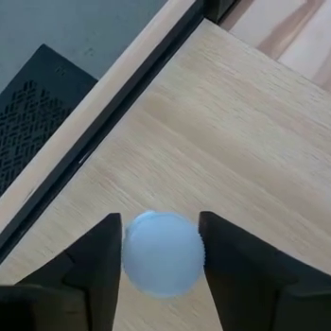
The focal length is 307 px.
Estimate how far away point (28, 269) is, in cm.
16.3
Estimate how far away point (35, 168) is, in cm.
21.4
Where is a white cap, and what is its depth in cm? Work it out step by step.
Location: (164, 254)
Edges: (159, 297), (167, 212)
Size in the image = sqrt((167 - 159)^2 + (297 - 212)^2) = 85 px
Actual size: about 2.6 cm
Distance = focal length * actual size / size in the image = 307 * 2.6 / 85 = 9.4 cm
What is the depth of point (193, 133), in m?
0.167
